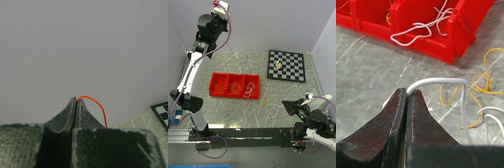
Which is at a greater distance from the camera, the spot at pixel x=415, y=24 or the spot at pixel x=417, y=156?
The spot at pixel x=415, y=24
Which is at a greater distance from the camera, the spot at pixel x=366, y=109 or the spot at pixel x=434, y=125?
The spot at pixel x=366, y=109
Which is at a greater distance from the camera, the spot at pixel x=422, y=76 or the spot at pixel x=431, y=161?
The spot at pixel x=422, y=76
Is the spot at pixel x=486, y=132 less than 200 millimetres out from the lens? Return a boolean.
False
